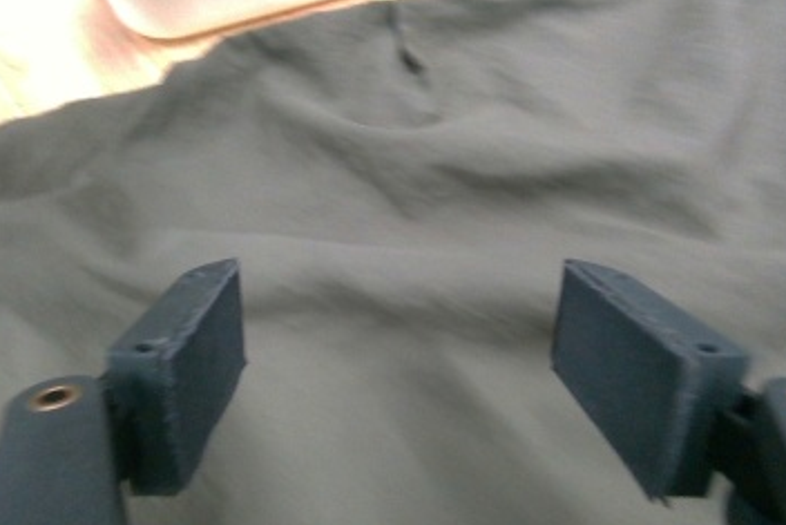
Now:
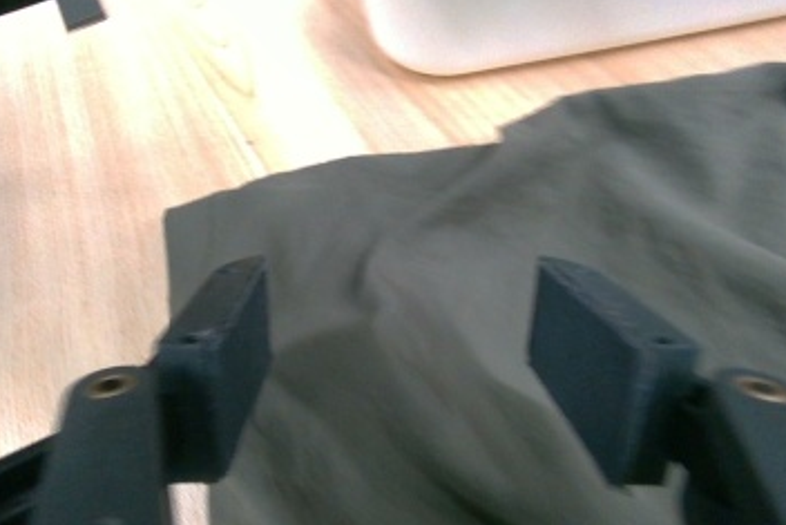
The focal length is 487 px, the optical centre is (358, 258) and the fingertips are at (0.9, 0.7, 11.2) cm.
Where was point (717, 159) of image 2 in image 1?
[338, 69]
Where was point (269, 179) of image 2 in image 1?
[16, 124]
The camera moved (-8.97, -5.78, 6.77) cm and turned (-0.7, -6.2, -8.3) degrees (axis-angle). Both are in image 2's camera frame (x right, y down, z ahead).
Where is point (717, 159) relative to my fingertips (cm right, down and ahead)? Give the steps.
Match in image 1: (338, 69)
Lens distortion: small
Without the rotation = (338, 69) rotated by (0.7, 6.2, 8.3) degrees = (419, 64)
Parallax in x = 419 - 717 = -298 px
Pixels from centre = 419 - 358 = 61 px
Depth = (focal length * move right - pixels from centre * move ahead) / parallax = (487 * (-8.97) - 61 * 6.77) / (-298) = (-4368.39 - 412.97) / (-298) = -4781.36 / (-298) = 16.0 cm
Right of the camera = (x - centre x) * depth / focal length = (717 - 358) * 16.0 / 487 = 11.8 cm
Down from the camera = (y - centre y) * depth / focal length = (159 - 258) * 16.0 / 487 = -3.3 cm
Offset = (right, down, depth) - fingertips = (11.8, -3.3, 16.0) - (0.9, 0.7, 11.2) = (10.9, -4.0, 4.8) cm
Would the fingertips close on that exact spot? no
